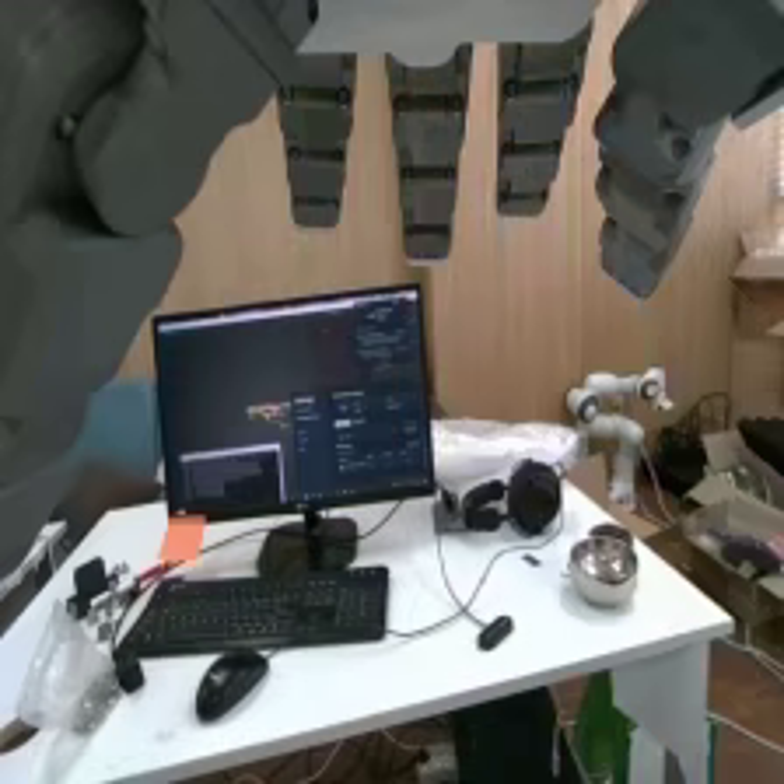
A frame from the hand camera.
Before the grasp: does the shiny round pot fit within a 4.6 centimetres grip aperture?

No

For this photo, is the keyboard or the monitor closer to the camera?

The keyboard

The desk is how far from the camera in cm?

~76.1 centimetres

